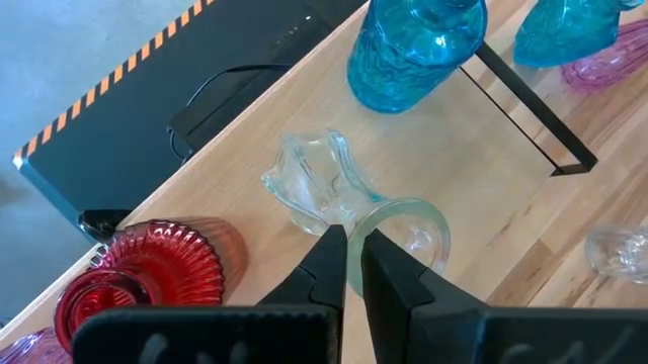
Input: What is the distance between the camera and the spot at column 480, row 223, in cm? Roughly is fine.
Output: 25cm
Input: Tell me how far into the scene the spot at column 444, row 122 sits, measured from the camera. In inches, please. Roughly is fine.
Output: 10in
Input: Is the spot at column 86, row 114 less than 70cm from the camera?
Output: no
